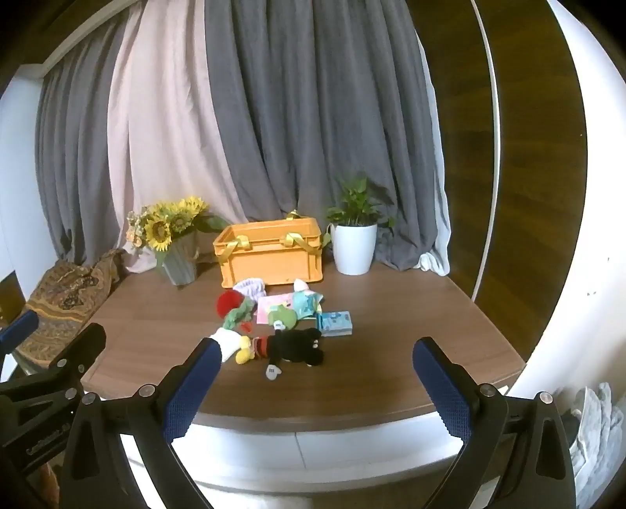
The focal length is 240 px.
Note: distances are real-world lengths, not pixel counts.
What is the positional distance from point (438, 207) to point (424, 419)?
22.96 inches

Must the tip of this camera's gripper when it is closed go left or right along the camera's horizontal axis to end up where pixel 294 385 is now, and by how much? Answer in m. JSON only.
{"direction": "left", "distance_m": 0.039}

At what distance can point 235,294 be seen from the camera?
1.716ft

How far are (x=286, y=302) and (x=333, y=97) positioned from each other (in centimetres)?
63.1

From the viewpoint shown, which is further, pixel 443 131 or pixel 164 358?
pixel 443 131

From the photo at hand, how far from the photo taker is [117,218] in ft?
2.332

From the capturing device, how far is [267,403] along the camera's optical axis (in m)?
0.339

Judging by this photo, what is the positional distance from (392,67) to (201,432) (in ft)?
3.186

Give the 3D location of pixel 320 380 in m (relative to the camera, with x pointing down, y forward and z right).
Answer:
(0.190, 0.381, 0.006)

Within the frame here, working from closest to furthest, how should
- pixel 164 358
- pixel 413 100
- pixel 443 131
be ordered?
1. pixel 164 358
2. pixel 413 100
3. pixel 443 131

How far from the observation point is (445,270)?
67.9cm

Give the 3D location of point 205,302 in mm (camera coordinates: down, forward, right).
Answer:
(93, 605, -303)

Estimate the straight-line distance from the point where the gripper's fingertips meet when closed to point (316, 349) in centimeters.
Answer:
29.8

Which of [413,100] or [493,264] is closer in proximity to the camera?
[493,264]

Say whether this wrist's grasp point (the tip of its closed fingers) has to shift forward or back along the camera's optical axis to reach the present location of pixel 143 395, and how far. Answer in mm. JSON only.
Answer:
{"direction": "back", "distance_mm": 74}

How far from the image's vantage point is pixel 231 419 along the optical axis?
1.024ft

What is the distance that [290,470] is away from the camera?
0.438 m

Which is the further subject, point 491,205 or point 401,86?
point 401,86

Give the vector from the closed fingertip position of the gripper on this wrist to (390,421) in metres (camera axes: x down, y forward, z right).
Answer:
(0.213, 0.194, 0.120)

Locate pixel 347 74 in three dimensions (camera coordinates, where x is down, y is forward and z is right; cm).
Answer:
(-57.6, 54.1, 9.3)

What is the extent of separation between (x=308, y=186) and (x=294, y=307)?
38.2cm

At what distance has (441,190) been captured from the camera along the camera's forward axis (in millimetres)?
626

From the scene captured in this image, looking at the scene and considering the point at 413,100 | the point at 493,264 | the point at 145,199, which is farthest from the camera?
the point at 145,199

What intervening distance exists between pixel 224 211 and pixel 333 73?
0.587 metres

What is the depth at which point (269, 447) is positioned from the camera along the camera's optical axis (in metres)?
0.363

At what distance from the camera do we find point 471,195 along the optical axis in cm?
51.5

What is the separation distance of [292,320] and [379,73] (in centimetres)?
71.5
